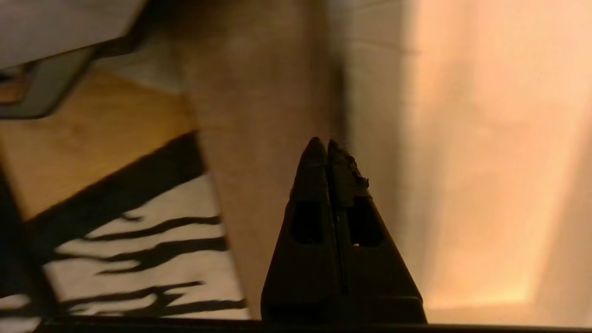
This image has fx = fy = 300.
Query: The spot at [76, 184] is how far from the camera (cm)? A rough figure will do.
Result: Looks like 58 centimetres.
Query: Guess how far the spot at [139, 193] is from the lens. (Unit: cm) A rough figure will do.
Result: 59 centimetres, roughly.
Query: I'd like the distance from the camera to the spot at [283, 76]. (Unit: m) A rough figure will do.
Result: Somewhere near 0.52 metres.
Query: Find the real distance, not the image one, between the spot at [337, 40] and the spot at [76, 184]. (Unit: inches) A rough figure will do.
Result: My estimate is 22 inches.
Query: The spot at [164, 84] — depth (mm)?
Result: 515 millimetres, roughly.
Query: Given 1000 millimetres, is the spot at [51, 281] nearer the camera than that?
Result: yes
